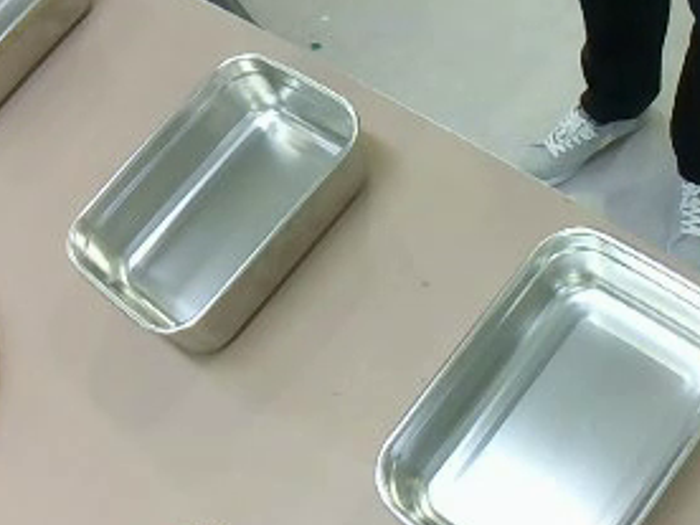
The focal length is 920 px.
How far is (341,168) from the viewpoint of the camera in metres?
0.549

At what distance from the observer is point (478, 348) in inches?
18.75

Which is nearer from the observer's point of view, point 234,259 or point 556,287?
point 556,287

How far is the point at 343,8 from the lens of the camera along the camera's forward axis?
1.955 metres

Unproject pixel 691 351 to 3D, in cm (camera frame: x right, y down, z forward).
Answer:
(18.9, 4.9, 48.3)

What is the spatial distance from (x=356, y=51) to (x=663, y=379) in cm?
149.6

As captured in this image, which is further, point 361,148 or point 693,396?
point 361,148

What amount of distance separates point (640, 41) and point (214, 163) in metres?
0.956

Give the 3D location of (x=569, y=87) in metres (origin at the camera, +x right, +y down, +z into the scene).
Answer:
(0.414, -0.337, 1.692)

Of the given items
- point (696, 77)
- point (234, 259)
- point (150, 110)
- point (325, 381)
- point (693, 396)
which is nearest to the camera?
point (693, 396)

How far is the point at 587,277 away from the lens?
1.661 feet

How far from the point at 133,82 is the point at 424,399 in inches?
15.13

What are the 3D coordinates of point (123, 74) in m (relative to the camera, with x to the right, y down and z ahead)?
(-0.184, -0.150, 0.712)

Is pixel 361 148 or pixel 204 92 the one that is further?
pixel 204 92

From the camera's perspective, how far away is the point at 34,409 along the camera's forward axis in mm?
593

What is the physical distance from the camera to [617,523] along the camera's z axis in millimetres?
457

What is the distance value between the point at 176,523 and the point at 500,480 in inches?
7.67

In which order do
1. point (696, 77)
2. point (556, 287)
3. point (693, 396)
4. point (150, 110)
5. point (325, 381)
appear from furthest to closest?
point (696, 77), point (150, 110), point (325, 381), point (556, 287), point (693, 396)

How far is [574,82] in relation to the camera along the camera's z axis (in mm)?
1697

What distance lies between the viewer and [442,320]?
0.538m

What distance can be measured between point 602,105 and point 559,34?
0.319 metres

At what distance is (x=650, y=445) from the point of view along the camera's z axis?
0.473 m

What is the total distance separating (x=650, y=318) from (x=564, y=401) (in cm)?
6.8
